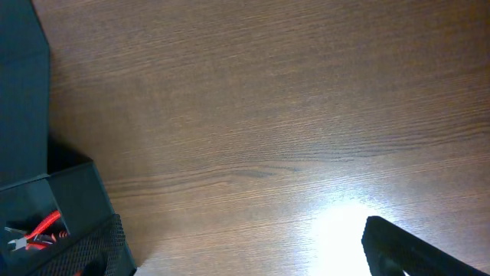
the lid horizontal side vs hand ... Left.
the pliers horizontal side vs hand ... Left.
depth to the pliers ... 14 inches.
